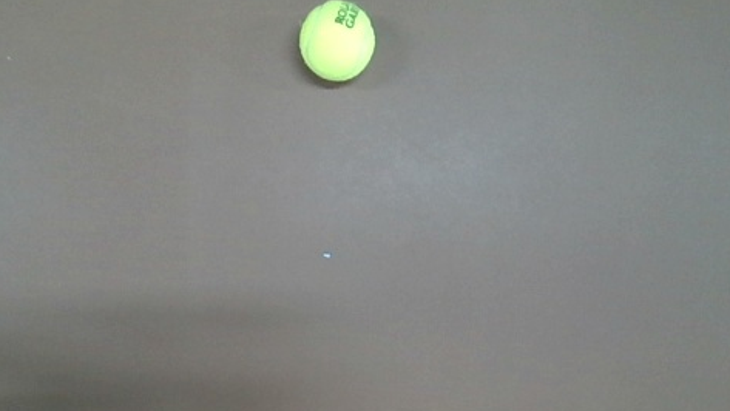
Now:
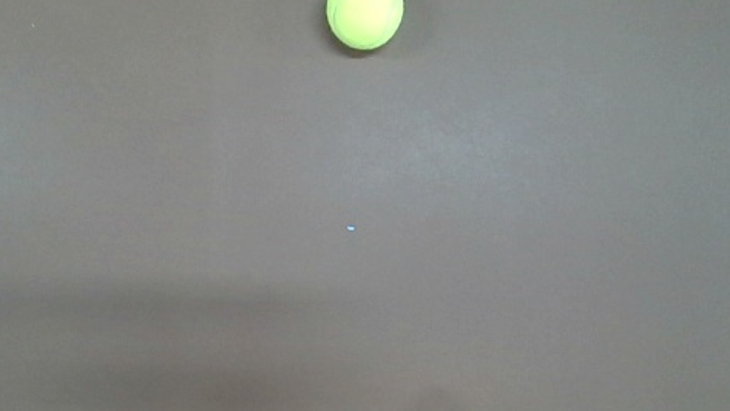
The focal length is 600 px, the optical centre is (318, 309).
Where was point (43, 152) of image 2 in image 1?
[20, 182]
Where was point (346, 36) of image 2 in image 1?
[319, 68]
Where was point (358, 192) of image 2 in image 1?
[334, 220]
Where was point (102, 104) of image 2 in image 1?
[78, 135]
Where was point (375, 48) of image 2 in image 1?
[348, 80]
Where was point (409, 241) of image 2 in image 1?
[385, 268]
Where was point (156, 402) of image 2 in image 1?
out of view
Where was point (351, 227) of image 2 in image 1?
[327, 255]
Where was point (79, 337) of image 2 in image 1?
[56, 367]
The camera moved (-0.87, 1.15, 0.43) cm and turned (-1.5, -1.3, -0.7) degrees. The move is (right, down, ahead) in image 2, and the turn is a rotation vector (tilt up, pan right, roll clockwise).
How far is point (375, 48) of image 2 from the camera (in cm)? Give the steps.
Match in image 1: (348, 80)
Lens distortion: small
With the camera's turn undone = (348, 80) rotated by (1.5, 1.3, 0.7) degrees = (365, 62)
Shift in y = 62 - 48 = 14 px
Pixels from centre = 62 - 309 = -247 px
Depth = (focal length · move down - pixels from centre · move ahead) / shift = (600 · 1.15 - (-247) · 0.43) / 14 = (690 - (-106.21)) / 14 = 796.21 / 14 = 56.9 cm
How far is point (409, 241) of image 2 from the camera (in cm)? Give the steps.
Match in image 1: (385, 268)
Lens distortion: small
With the camera's turn undone = (385, 268) rotated by (1.5, 1.3, 0.7) degrees = (400, 253)
Shift in y = 253 - 241 = 12 px
Pixels from centre = 253 - 309 = -56 px
Depth = (focal length · move down - pixels from centre · move ahead) / shift = (600 · 1.15 - (-56) · 0.43) / 12 = (690 - (-24.08)) / 12 = 714.08 / 12 = 59.5 cm
